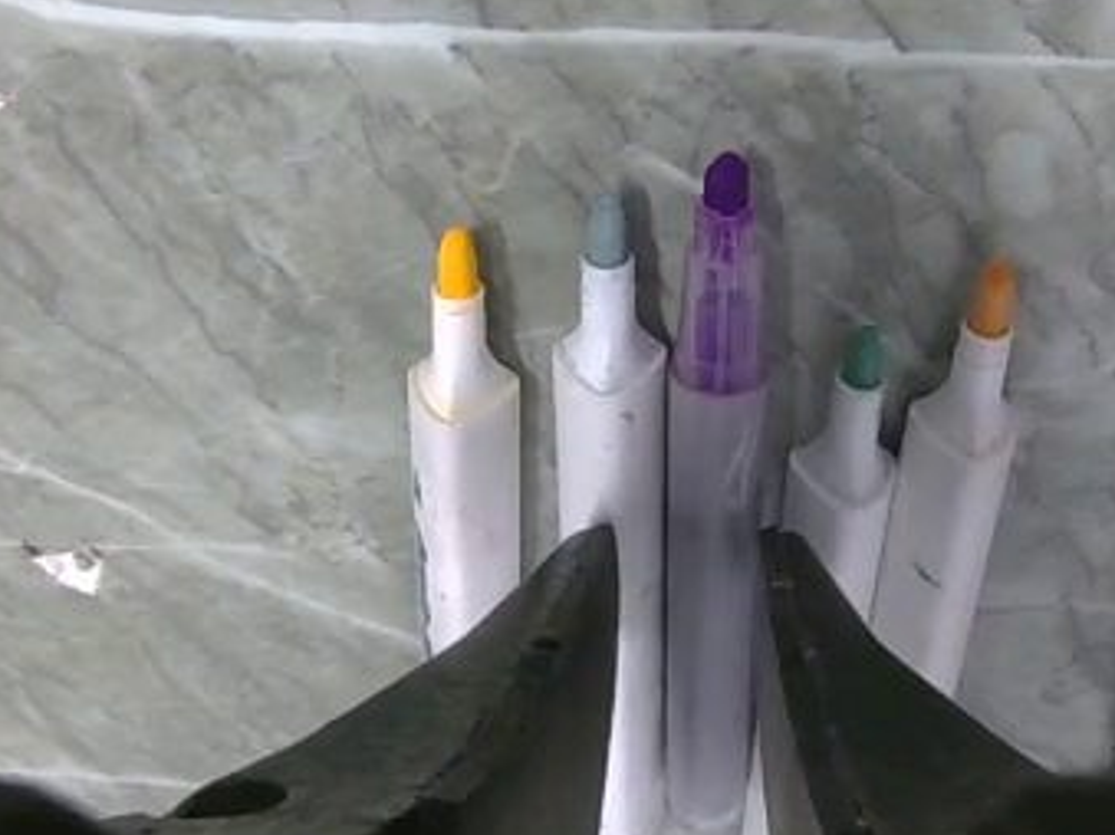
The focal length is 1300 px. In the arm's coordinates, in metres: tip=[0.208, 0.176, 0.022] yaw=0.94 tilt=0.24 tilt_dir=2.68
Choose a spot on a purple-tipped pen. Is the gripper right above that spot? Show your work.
Purple-tipped pen: pixel (718, 405)
Going straight down, the gripper lands at: (686, 522)
Offset right in the image ≈ 0.004 m
Offset up in the image ≈ 0.018 m
Image right, in the arm's axes = (cos(yaw), sin(yaw)) = (cos(0.94), sin(0.94)) = (0.590, 0.808)
Image up, in the arm's axes = (-sin(yaw), cos(yaw)) = (-0.808, 0.590)
Move = offset right · image right + offset up · image up = 0.004 · (0.590, 0.808) + 0.018 · (-0.808, 0.590) = (-0.012, 0.014) m
New position = tip + move = (0.208, 0.176) + (-0.012, 0.014) = (0.196, 0.190) m
Length of the move = √((-0.012)² + 0.014²) = 0.018 m
Lined up (within 0.02 m)? 0.018 < 0.02, so yes
